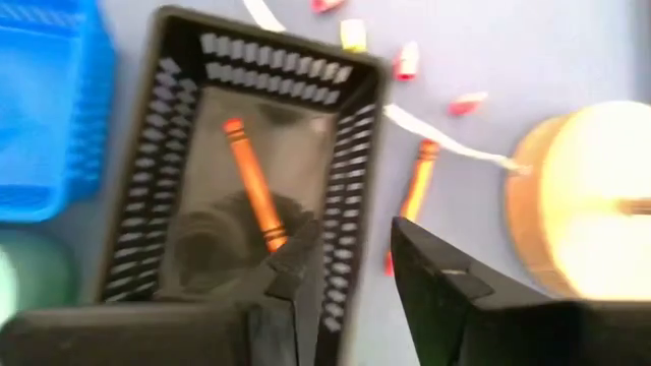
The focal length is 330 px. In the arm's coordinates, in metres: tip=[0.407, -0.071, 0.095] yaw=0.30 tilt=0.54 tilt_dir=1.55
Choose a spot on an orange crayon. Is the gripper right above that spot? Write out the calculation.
Orange crayon: at (270, 223)
Where the gripper would land: (312, 235)
Gap right in the picture ≈ -0.026 m
Gap up in the picture ≈ 0.008 m
Picture right, in the arm's axes = (cos(yaw), sin(yaw)) = (cos(0.30), sin(0.30)) = (0.955, 0.296)
Picture up, in the arm's axes = (-sin(yaw), cos(yaw)) = (-0.296, 0.955)
Move = gap right × picture right + gap up × picture up = -0.026 × (0.955, 0.296) + 0.008 × (-0.296, 0.955) = (-0.027, 0.000) m
Target = tip + move = (0.407, -0.071) + (-0.027, 0.000) = (0.380, -0.071) m
Length of the move = √((-0.027)² + 0.000²) = 0.027 m
Lined up (within 0.02 m)? 0.027 ≥ 0.02, so no
